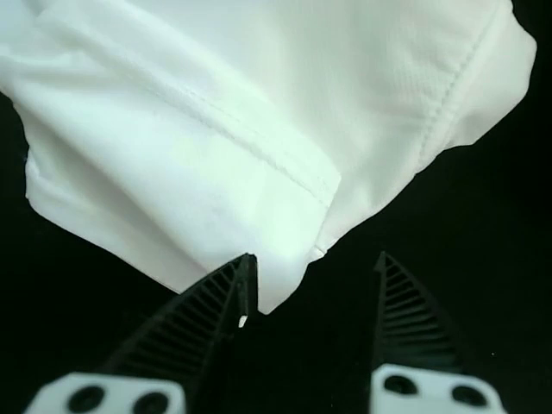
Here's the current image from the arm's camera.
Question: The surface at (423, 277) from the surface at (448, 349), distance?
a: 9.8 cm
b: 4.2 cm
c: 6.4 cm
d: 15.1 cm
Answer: a: 9.8 cm

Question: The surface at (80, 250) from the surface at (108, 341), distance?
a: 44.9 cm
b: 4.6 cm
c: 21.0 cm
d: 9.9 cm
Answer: b: 4.6 cm

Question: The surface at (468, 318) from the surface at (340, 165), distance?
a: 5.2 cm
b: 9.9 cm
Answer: b: 9.9 cm

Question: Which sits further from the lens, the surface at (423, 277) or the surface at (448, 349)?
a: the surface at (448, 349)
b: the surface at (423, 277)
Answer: b: the surface at (423, 277)

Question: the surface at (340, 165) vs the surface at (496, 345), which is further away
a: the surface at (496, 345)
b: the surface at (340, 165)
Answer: a: the surface at (496, 345)

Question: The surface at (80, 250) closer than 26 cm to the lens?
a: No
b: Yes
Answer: b: Yes

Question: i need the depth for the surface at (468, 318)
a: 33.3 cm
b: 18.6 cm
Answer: b: 18.6 cm

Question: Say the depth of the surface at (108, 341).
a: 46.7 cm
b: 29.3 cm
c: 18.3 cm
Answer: c: 18.3 cm

